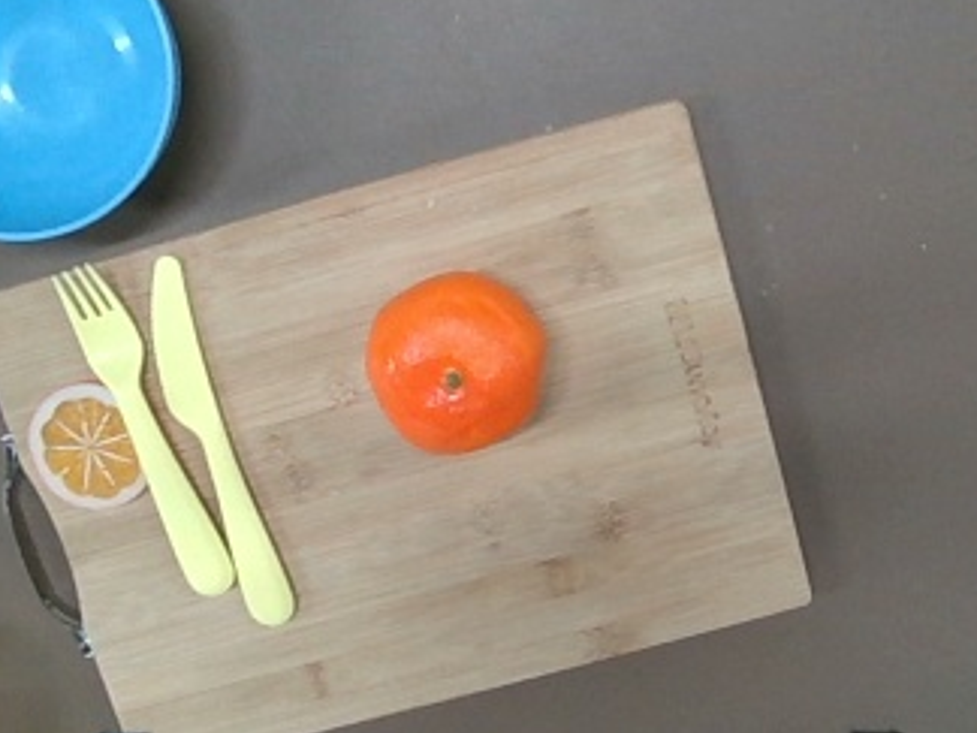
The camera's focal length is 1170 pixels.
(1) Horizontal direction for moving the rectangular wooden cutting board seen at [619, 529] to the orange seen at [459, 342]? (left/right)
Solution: Left
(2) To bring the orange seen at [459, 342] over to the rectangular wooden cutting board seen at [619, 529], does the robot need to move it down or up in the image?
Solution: Down
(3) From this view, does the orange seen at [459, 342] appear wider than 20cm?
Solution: Nope
